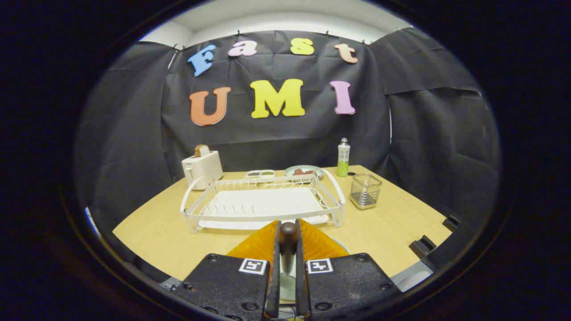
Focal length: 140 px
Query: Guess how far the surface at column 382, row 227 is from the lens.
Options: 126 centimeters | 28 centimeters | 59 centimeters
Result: 28 centimeters
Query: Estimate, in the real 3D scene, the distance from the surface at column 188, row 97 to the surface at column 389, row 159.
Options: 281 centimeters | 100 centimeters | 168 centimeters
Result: 168 centimeters
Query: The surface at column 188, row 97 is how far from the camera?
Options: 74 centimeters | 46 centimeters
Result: 74 centimeters
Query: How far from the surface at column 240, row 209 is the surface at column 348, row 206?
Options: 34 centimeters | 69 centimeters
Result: 34 centimeters
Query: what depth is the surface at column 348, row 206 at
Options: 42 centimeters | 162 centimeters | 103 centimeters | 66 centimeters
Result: 42 centimeters
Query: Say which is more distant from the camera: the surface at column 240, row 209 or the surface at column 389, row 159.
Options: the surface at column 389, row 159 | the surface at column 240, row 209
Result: the surface at column 389, row 159
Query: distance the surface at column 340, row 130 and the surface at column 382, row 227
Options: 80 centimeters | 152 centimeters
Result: 80 centimeters
